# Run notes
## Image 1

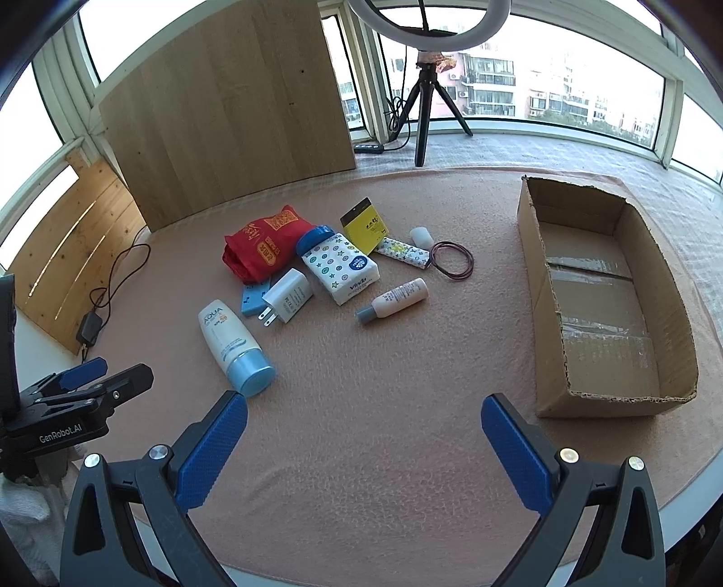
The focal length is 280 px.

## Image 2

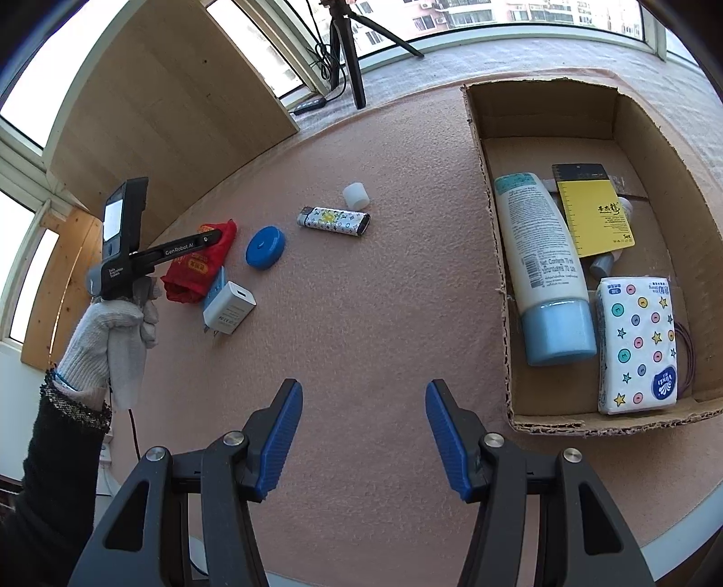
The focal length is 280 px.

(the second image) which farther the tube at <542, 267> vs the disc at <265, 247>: disc
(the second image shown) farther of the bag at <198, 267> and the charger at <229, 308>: bag
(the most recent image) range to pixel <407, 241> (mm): 219
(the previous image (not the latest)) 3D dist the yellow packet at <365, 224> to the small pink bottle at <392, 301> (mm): 127
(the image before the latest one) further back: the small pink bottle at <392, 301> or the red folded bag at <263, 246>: red folded bag
